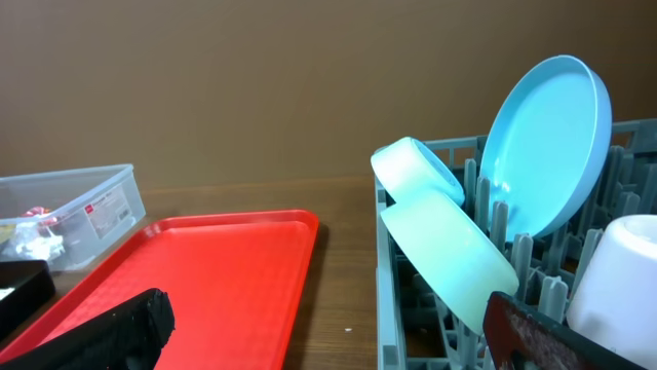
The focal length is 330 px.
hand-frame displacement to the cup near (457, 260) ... 84 mm to the right / 61 mm down / 101 mm forward.
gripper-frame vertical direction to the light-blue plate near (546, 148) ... Down.
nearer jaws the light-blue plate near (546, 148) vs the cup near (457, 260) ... The cup.
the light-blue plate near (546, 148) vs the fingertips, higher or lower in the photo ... Higher.
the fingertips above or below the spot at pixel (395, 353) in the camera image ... Above.
